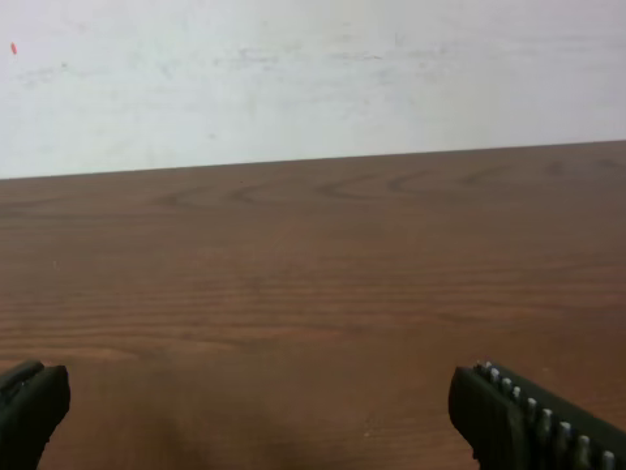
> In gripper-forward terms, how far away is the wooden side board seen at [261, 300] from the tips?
23.3 centimeters
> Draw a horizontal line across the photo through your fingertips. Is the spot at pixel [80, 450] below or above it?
below
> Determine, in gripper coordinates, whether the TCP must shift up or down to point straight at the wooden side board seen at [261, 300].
down
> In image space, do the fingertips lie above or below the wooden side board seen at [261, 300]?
below
